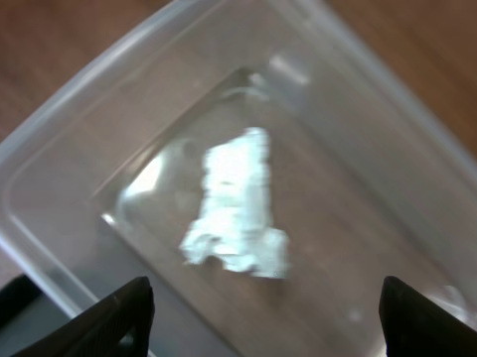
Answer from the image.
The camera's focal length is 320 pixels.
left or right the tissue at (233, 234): left
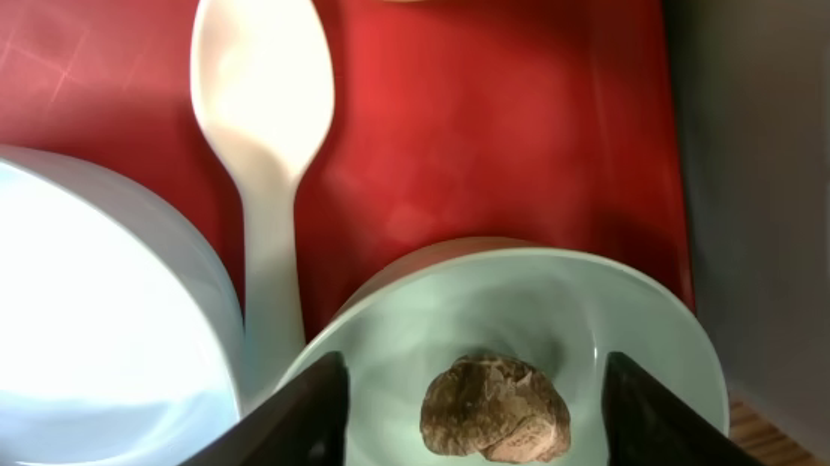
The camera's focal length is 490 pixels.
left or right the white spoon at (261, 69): left
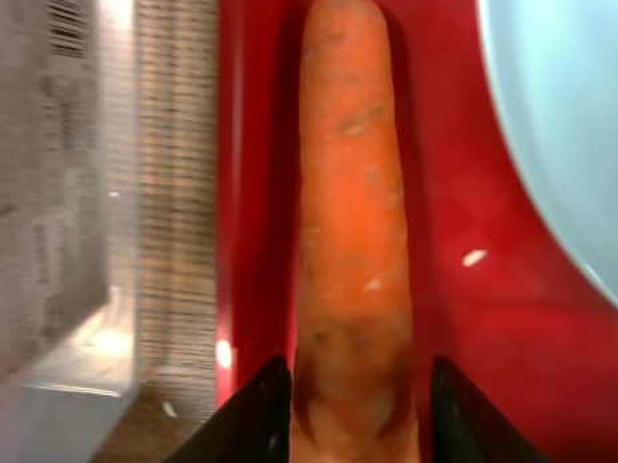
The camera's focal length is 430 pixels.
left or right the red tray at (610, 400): right
